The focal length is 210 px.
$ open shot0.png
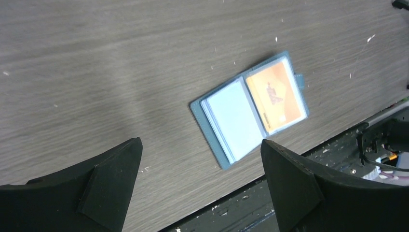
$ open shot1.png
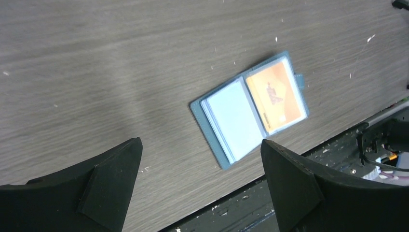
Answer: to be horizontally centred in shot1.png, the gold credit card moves left.
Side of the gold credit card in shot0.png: right.
